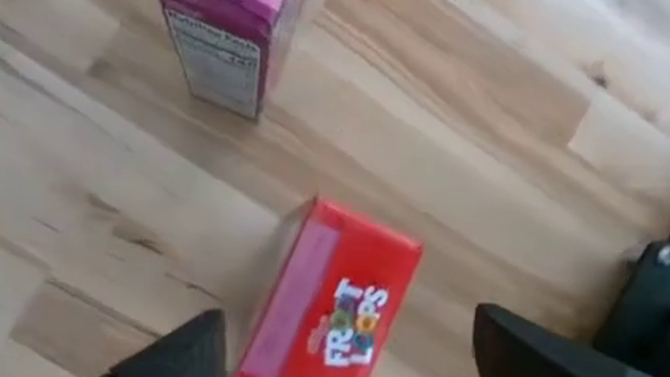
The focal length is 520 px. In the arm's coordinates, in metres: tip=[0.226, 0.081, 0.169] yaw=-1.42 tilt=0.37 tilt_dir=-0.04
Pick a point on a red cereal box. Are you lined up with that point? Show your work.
Red cereal box: at (328, 333)
Going straight down, the gripper lands at: (321, 291)
Error right in the picture ≈ 0.002 m
Error up in the picture ≈ -0.014 m
Picture right, in the arm's axes = (cos(yaw), sin(yaw)) = (cos(-1.42), sin(-1.42)) = (0.150, -0.989)
Picture up, in the arm's axes = (-sin(yaw), cos(yaw)) = (0.989, 0.150)
Move = error right × picture right + error up × picture up = 0.002 × (0.150, -0.989) + (-0.014) × (0.989, 0.150) = (-0.014, -0.004) m
Target = tip + move = (0.226, 0.081) + (-0.014, -0.004) = (0.212, 0.077) m
Length of the move = √((-0.014)² + (-0.004)²) = 0.015 m
Lined up (within 0.02 m)? 0.015 < 0.02, so yes
